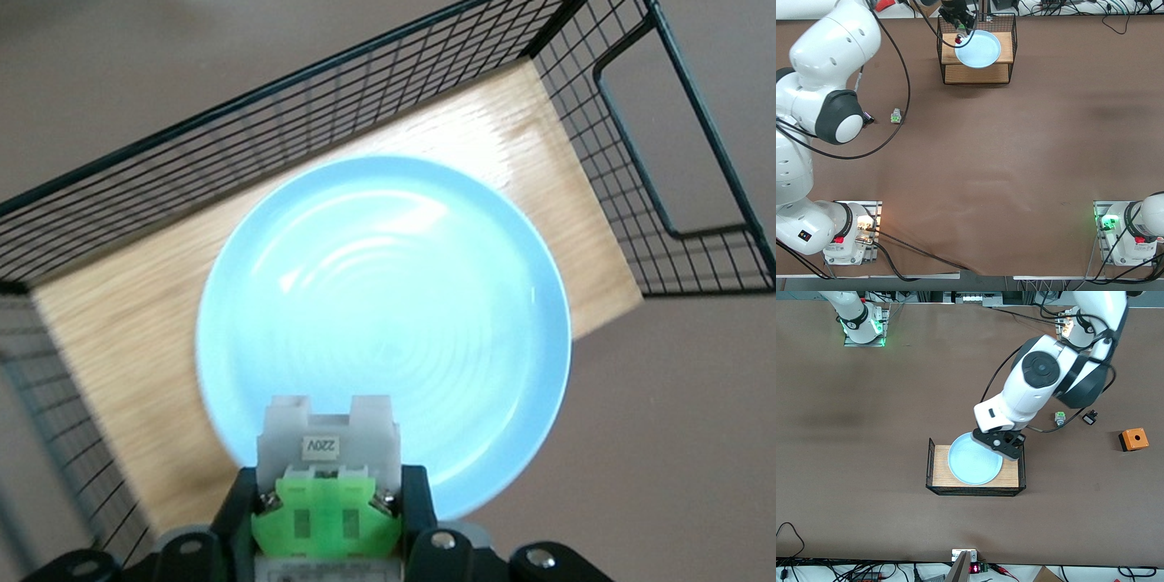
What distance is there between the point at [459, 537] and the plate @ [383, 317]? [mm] 177 millimeters
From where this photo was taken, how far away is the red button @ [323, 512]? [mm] 128 millimeters
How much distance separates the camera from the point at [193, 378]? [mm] 275 millimeters
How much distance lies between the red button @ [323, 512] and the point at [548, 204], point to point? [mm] 227 millimeters
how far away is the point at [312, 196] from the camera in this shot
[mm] 278 millimeters
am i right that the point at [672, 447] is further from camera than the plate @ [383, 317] Yes
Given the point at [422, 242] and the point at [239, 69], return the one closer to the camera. The point at [422, 242]
